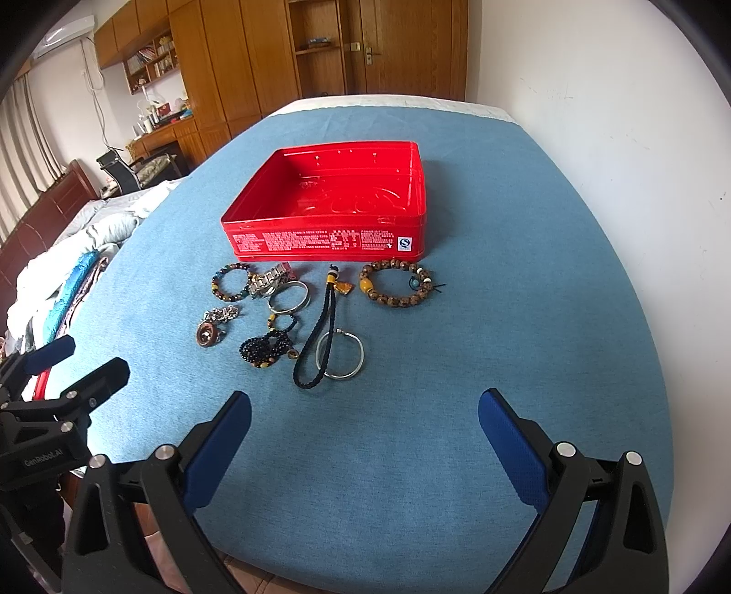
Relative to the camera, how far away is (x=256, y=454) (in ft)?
0.658

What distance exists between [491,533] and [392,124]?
85.4cm

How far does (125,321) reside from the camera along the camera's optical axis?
297mm

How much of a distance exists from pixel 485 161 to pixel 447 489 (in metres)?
0.593

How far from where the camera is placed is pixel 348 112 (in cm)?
76.0

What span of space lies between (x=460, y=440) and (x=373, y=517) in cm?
9.2

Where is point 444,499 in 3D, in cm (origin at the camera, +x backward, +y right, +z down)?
(-17.2, 6.1, 14.3)

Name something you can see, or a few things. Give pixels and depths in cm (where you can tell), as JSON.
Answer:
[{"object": "watch", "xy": [271, 280], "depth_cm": 29.6}, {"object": "blue desk", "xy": [457, 411], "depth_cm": 21.5}, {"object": "wooden bead bracelet", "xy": [394, 289]}, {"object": "black cord", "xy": [319, 338]}, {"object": "open red tin", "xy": [329, 228], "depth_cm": 28.9}]

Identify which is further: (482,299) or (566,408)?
(482,299)

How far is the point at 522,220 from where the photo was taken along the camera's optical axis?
0.370 m

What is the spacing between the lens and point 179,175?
1909 mm

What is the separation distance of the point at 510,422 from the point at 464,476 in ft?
0.457

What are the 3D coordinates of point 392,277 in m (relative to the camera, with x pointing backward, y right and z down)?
(-0.309, 0.031, -0.038)

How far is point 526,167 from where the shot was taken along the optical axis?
19.50 inches

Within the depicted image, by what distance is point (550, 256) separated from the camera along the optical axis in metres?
0.321

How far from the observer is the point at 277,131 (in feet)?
2.263

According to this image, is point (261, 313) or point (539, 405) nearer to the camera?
point (539, 405)

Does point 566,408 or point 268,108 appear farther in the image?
point 268,108
